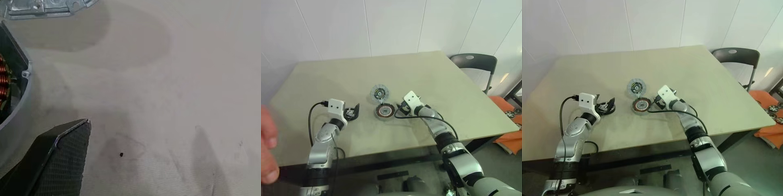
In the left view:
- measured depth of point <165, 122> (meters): 0.149
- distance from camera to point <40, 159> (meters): 0.068
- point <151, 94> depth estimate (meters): 0.161
